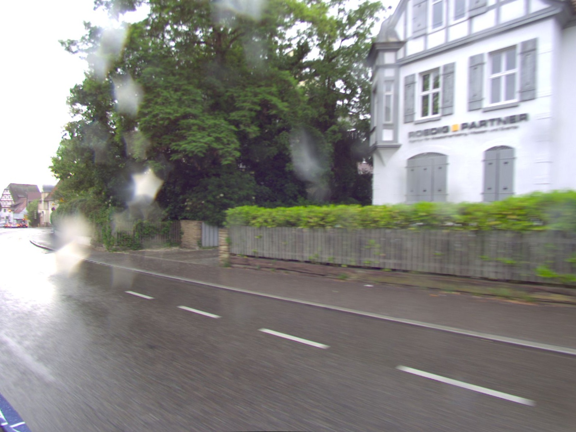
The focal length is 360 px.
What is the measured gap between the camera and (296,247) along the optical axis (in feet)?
29.9

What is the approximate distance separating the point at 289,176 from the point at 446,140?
7.87 m

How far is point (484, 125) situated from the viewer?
1358cm

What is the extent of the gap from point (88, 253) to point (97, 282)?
6.76 ft

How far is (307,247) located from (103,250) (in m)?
11.6

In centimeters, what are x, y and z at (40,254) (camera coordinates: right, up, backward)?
(-1164, -175, -1638)

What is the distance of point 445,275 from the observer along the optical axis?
6817 mm

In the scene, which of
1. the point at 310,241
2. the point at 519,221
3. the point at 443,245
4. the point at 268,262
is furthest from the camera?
the point at 268,262

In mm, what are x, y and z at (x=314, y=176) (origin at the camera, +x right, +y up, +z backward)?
(1517, 2266, -21395)

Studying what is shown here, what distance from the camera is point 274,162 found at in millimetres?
20349

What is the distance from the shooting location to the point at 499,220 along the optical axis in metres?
6.22

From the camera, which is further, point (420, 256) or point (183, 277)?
point (183, 277)

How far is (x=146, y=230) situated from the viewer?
629 inches

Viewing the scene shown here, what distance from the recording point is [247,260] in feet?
32.3

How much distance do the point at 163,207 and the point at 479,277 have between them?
1444 centimetres

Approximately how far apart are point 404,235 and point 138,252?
11501mm

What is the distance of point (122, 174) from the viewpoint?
16.6m

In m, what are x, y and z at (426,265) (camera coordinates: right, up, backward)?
(2.60, -0.90, -6.92)

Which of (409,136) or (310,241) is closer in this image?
(310,241)

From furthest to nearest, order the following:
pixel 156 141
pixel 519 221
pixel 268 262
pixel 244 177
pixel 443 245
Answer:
pixel 244 177 → pixel 156 141 → pixel 268 262 → pixel 443 245 → pixel 519 221

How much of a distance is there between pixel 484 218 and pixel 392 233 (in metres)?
1.63

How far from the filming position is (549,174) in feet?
40.0

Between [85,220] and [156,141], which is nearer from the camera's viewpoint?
[156,141]
